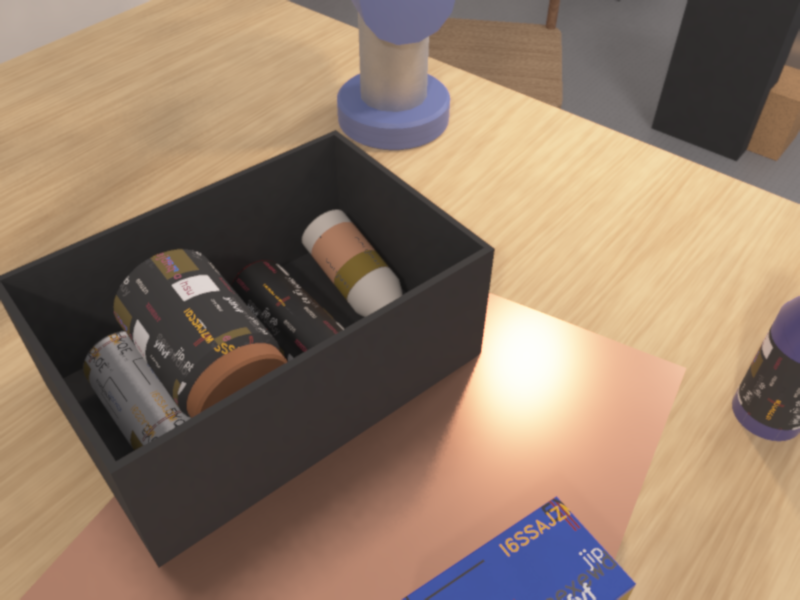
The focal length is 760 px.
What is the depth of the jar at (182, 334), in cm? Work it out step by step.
Real size ≈ 7.6 cm
Edges: (145, 360), (238, 296)
Size in the image = √((238 − 145)² + (360 − 296)²) = 113 px
Depth = focal length × real size / size in the image = 760 × 7.6 / 113 = 51.1 cm
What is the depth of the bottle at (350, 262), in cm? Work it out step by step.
Real size ≈ 4.4 cm
Edges: (331, 278), (371, 247)
Size in the image = √((371 − 331)² + (278 − 247)²) = 51 px
Depth = focal length × real size / size in the image = 760 × 4.4 / 51 = 65.6 cm
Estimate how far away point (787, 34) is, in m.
2.09
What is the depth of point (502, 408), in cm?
60.3
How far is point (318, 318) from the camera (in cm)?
59.2
